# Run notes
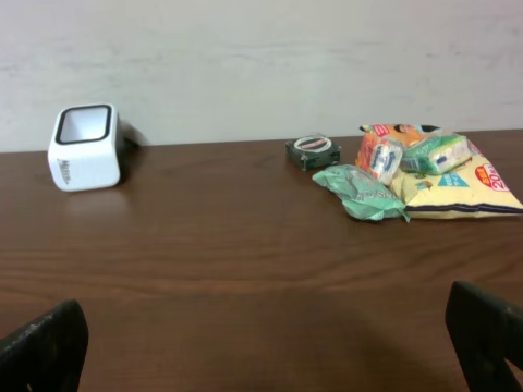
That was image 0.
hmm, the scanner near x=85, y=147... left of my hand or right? left
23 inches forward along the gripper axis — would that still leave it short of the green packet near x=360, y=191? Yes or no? no
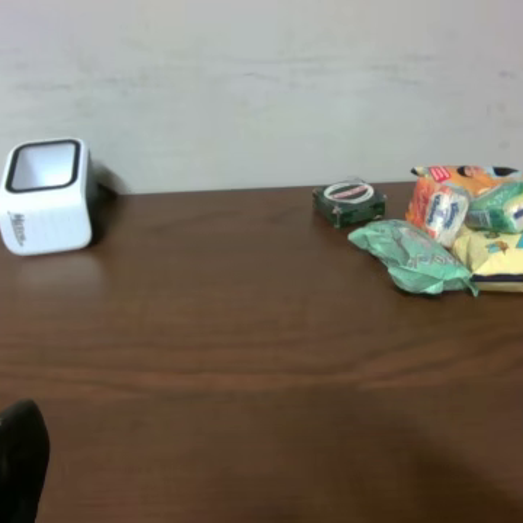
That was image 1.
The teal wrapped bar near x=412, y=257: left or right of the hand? right
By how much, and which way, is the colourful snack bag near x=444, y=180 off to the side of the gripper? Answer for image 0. 8.0 inches to the right
